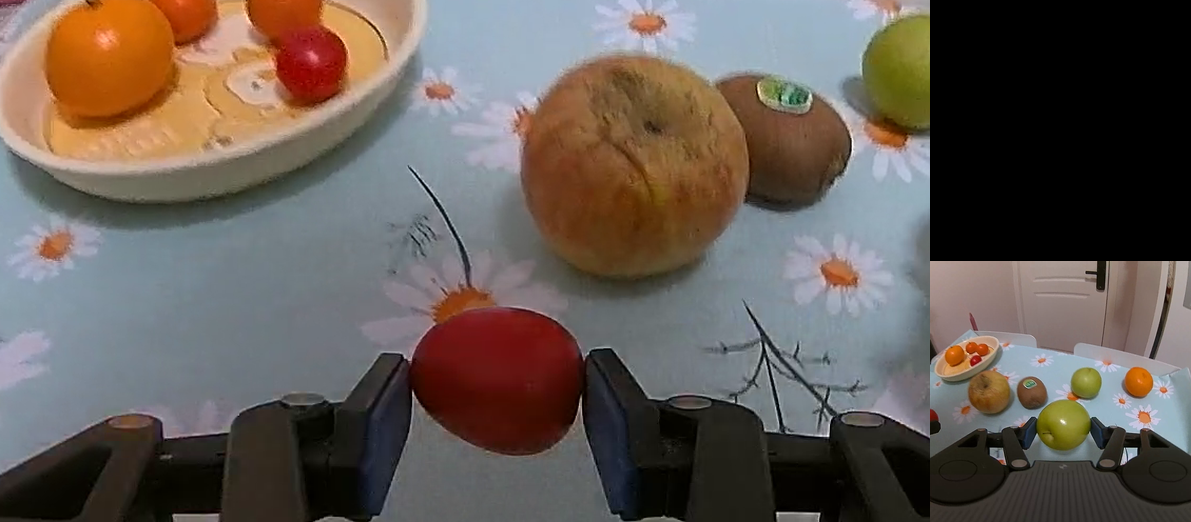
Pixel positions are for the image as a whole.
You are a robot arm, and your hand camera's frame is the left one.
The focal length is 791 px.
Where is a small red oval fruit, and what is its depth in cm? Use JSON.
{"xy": [497, 382], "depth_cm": 14.0}
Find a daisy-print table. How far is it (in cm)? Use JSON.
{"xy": [192, 263], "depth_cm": 26.4}
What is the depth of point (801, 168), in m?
0.267
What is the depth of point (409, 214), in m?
0.283
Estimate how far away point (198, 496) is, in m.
0.091
